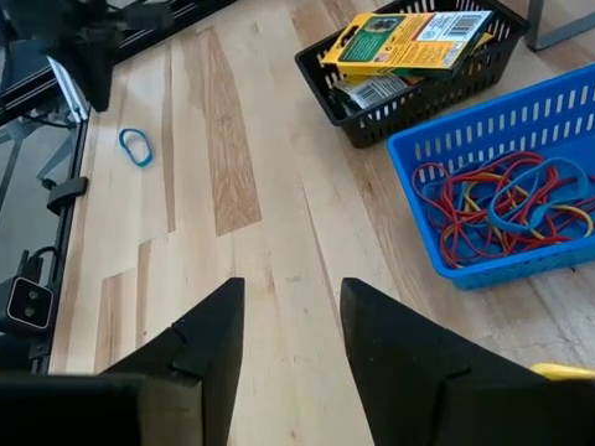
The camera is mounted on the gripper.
wrist view, how much up or down to line the jaws with the blue bin at (574, 118)? No need to be exact. Tell me briefly.
About 1 in up.

Is the black bin at (368, 125) positioned less than 20 in from the arm's fingertips?
Yep

Do I correct left or right to get aligned with the blue bin at (574, 118)? Tell me briefly.
Right, I think.

Robot, how far forward along the tool axis is the blue bin at (574, 118) from your fingertips? No need to be exact. Tell me briefly.
Close to 7 in.

